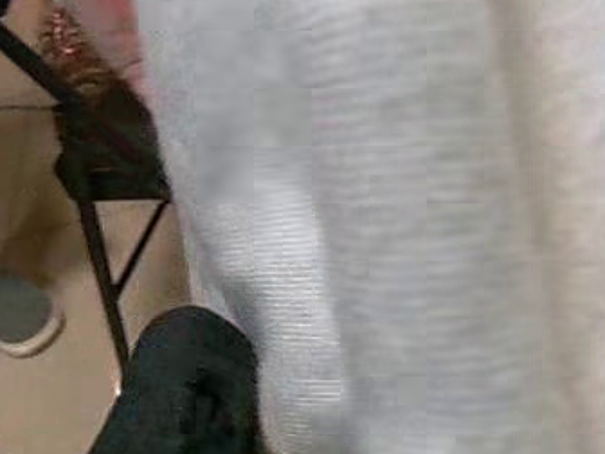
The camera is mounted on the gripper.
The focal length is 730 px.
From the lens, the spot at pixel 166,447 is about 6.8 centimeters away.
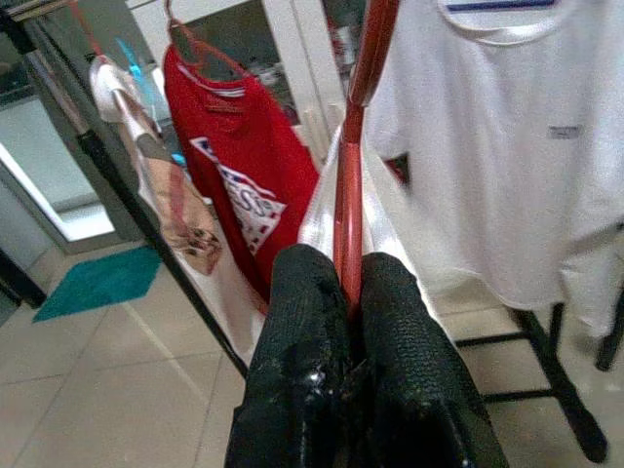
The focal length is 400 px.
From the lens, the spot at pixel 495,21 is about 43.1 centimeters away.
